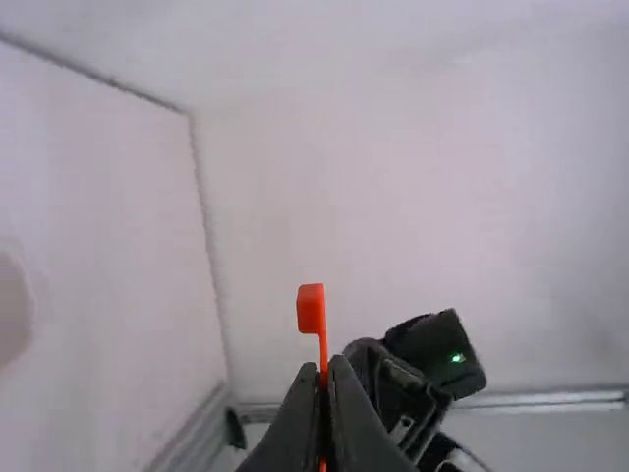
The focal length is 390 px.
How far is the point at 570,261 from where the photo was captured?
86.2 cm

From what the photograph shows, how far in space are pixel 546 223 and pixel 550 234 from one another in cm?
2.6

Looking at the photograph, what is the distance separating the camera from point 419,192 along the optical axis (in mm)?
907

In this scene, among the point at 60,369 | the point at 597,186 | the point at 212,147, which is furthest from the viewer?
the point at 212,147

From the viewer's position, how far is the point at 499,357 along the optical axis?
35.96 inches

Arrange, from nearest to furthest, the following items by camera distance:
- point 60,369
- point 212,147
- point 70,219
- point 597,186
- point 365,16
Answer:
point 60,369, point 70,219, point 365,16, point 597,186, point 212,147

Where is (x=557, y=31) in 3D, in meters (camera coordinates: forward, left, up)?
(0.807, -0.498, 0.441)

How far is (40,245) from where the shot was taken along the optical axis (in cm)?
50.7

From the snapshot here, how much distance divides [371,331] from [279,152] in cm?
49.9

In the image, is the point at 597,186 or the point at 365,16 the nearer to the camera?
the point at 365,16

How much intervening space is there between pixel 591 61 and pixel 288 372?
100.1cm

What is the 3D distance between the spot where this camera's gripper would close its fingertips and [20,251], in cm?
54.0

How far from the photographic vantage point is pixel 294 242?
0.968 m

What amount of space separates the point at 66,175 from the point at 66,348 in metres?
0.251

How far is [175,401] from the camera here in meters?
0.769

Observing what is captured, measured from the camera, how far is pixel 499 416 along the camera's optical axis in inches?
36.22

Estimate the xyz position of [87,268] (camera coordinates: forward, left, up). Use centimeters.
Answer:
(58.4, 36.0, -4.5)

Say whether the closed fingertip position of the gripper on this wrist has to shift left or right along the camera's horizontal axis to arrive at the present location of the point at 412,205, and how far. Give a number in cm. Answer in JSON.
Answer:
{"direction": "right", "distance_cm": 21.1}

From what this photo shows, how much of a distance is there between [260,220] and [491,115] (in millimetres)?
598

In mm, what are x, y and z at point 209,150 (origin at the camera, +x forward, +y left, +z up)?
(982, 290, 228)

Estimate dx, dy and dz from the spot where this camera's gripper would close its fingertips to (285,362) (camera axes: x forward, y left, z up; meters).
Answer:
(0.904, 0.098, -0.285)

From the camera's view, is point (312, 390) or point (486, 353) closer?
point (312, 390)

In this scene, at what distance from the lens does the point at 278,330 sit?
99.4 centimetres

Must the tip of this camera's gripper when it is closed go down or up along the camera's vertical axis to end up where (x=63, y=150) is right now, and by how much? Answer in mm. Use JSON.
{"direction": "up", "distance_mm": 166}

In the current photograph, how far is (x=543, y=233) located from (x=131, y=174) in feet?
2.898

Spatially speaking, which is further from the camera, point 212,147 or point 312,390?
point 212,147

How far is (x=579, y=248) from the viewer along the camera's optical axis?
2.808 feet
